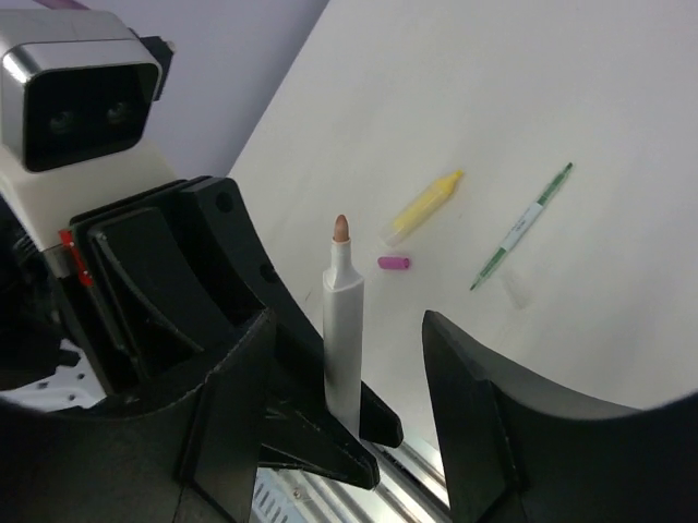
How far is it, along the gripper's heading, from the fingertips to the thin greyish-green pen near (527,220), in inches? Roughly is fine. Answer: 7
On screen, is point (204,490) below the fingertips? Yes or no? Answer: Yes.
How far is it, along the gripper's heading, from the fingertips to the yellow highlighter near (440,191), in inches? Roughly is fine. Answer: 10
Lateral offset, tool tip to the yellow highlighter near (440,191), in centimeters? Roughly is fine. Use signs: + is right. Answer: 9
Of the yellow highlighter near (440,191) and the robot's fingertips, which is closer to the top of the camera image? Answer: The yellow highlighter near (440,191).
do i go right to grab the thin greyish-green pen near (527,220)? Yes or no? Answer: Yes.
